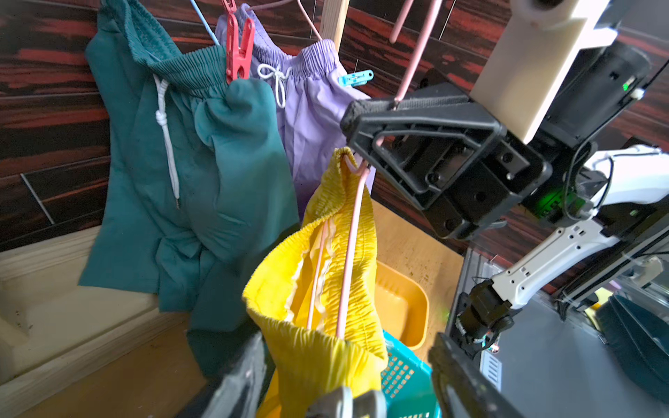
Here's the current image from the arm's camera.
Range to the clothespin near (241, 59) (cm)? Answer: 21.7
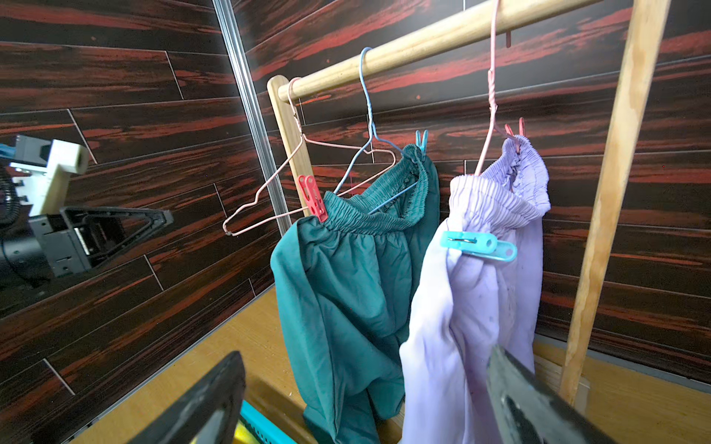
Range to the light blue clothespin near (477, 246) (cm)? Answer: 17.0
